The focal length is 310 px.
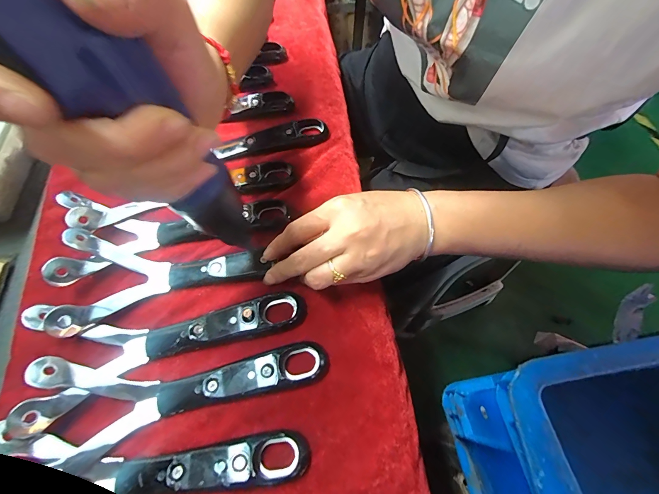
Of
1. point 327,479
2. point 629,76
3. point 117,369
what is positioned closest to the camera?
point 629,76

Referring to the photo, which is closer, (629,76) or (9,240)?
(629,76)

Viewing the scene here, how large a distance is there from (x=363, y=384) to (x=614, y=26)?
260mm

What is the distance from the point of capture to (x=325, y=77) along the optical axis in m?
0.40

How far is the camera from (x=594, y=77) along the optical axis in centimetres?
18.4

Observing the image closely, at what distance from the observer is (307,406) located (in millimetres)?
232

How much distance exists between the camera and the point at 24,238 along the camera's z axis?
29.9 centimetres

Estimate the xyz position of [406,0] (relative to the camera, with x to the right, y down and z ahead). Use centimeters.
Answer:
(5.5, -17.6, 22.2)

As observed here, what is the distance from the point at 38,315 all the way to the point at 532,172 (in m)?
0.49

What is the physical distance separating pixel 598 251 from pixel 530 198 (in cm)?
6.0

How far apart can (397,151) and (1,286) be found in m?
0.44

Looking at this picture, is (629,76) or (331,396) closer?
(629,76)

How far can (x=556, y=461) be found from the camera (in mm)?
169

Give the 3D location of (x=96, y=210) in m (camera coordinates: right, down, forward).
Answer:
(-0.210, -0.033, 0.280)

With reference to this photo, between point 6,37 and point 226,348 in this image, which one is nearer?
point 6,37

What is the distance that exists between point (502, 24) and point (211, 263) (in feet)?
0.88

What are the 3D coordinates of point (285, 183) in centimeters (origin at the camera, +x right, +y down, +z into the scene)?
(-4.5, -6.5, 31.8)

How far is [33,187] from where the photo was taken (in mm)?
331

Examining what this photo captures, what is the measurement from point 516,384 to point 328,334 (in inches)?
5.19

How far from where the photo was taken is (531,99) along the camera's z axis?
220 millimetres

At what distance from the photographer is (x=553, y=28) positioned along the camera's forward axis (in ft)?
0.56

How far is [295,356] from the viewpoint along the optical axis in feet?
0.80

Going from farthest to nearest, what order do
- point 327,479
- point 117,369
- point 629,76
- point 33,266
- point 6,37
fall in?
1. point 33,266
2. point 117,369
3. point 327,479
4. point 629,76
5. point 6,37
